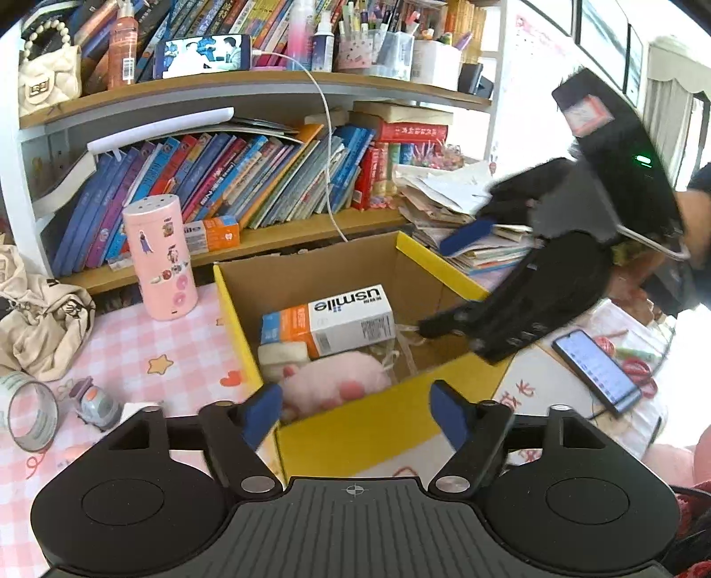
**Depth estimate for the point at 517,125, please. Roughly is fine.**
1139 mm

**Need depth of the point at 117,475 from the camera. Roughly is fine.**
52 mm

**I want to know how far the point at 308,227 is from the camera. Roughly is fine.**
617 mm

**Does the point at 470,103 or the point at 561,533 sit farther from the camera?**
the point at 470,103

**Of the two, the point at 471,180 and the point at 298,30, which one is farther back?**
the point at 471,180

